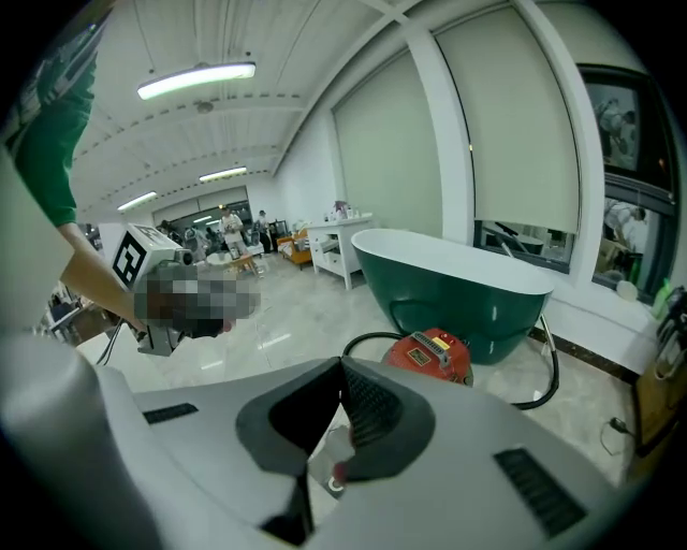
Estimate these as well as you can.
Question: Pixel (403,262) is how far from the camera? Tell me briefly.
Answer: In this image, the depth of pixel (403,262) is roughly 75.9 cm.

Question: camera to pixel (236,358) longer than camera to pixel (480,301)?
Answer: Yes.

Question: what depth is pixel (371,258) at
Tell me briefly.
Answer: From the viewpoint of this photo, pixel (371,258) is 89.6 cm away.

